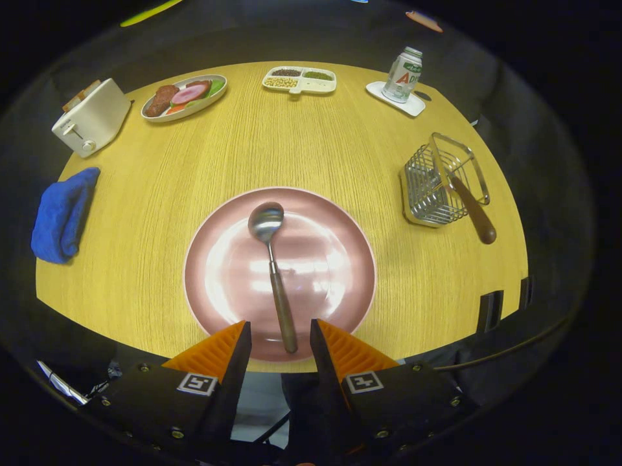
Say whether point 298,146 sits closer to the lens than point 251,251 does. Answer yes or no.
No
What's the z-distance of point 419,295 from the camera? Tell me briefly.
Roughly 23 cm.
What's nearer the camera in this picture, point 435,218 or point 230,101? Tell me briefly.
Point 435,218, I think.
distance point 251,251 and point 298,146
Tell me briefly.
roughly 19 cm
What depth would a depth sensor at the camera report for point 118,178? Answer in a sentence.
It's about 22 cm away.
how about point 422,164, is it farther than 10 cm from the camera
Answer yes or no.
Yes
